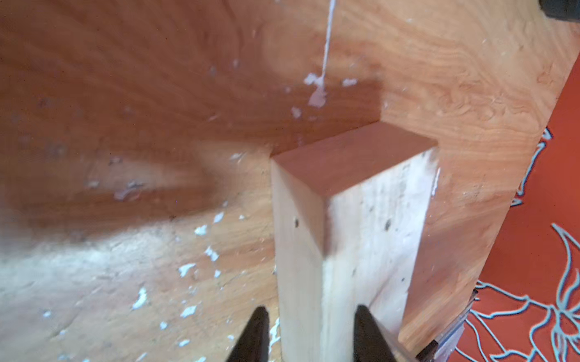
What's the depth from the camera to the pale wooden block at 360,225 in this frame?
It's roughly 114 millimetres from the lens.
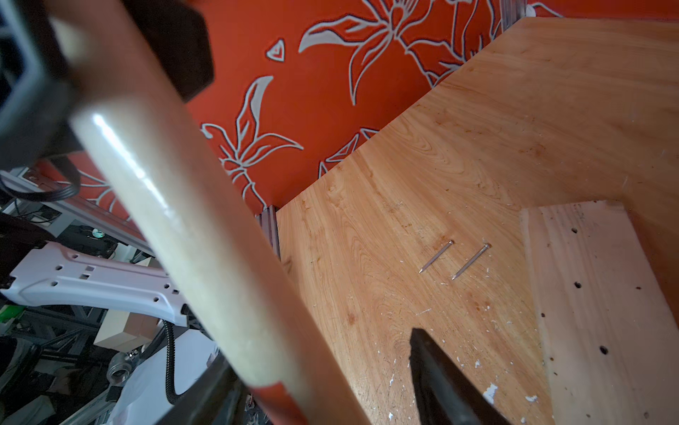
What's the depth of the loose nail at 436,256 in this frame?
It's roughly 335 millimetres from the lens.
